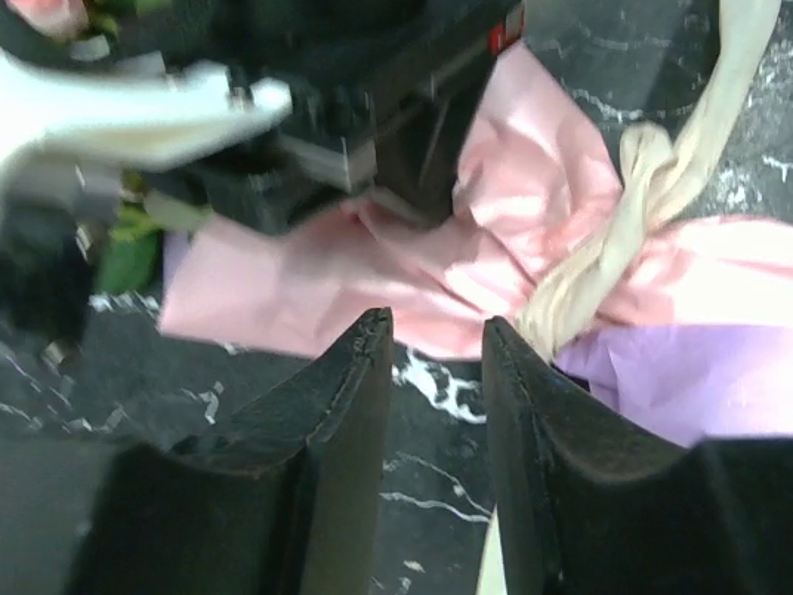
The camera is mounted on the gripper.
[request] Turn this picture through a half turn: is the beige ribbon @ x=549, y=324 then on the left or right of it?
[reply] Left.
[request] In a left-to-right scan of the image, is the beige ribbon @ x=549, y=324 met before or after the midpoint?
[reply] After.
